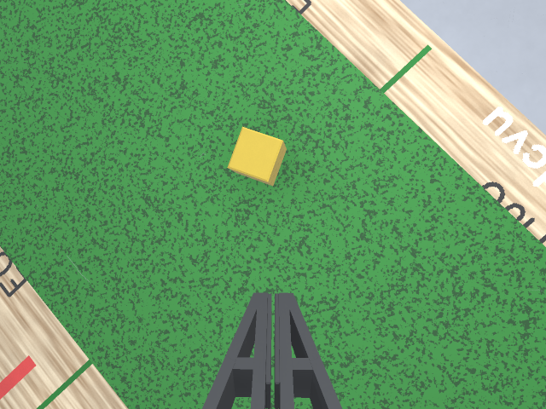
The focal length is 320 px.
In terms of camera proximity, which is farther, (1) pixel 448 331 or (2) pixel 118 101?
(2) pixel 118 101

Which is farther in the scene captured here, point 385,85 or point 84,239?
point 84,239

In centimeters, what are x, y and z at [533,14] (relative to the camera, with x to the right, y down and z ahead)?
(85.8, -62.5, 105.0)

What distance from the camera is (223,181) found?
0.24m

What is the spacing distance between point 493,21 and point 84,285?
1.38 meters

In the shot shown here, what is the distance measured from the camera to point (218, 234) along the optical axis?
0.24 metres

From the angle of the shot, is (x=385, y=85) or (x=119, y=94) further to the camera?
(x=119, y=94)

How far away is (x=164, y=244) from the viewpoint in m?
0.25

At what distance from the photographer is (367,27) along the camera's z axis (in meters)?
0.24

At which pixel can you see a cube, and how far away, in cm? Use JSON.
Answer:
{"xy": [258, 156], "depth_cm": 21.1}

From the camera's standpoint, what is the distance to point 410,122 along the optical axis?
22.9 cm

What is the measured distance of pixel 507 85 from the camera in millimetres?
1052

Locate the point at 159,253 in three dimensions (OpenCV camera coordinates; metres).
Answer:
(-0.089, 0.038, 0.248)

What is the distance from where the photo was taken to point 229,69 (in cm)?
24.7

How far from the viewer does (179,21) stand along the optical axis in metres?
0.25

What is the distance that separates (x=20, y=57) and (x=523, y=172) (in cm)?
40.3

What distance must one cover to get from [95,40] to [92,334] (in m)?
0.24

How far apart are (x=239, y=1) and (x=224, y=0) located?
12 mm
